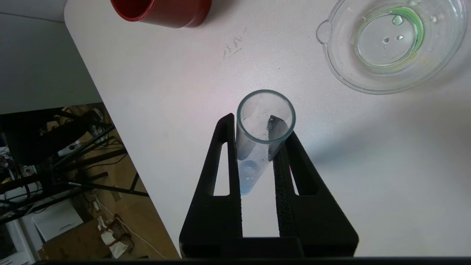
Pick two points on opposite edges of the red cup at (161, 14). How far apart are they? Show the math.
Physical size: about 10.2 cm
Edge pixels: (118, 14), (207, 14)
Apparent size = 207 - 118 = 89 px
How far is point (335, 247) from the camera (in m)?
0.07
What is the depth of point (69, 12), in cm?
46.8
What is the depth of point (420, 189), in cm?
21.5
